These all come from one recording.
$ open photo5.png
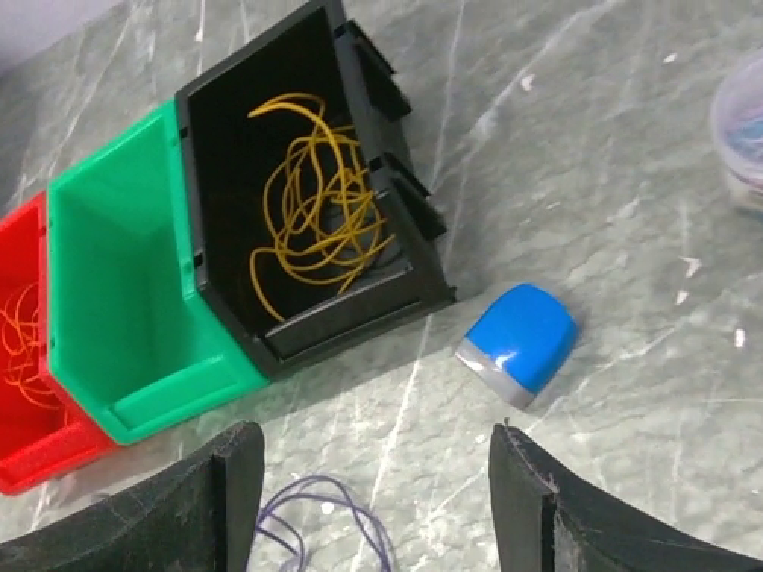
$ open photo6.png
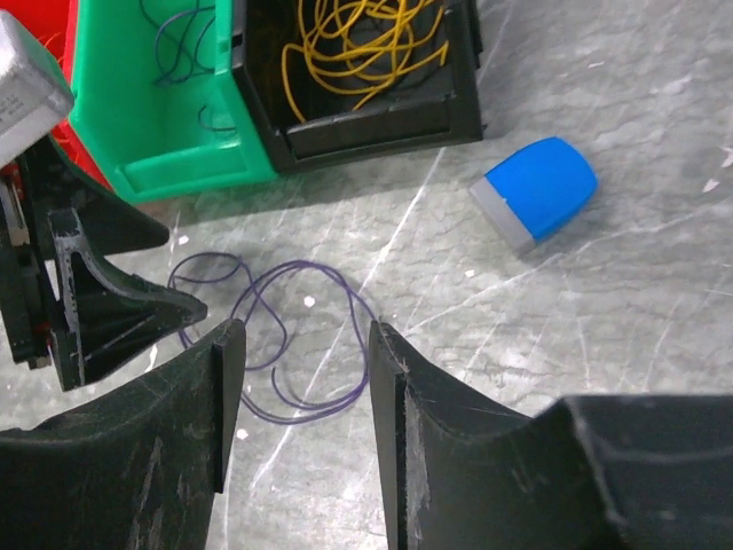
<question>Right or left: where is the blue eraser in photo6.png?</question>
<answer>Right.</answer>
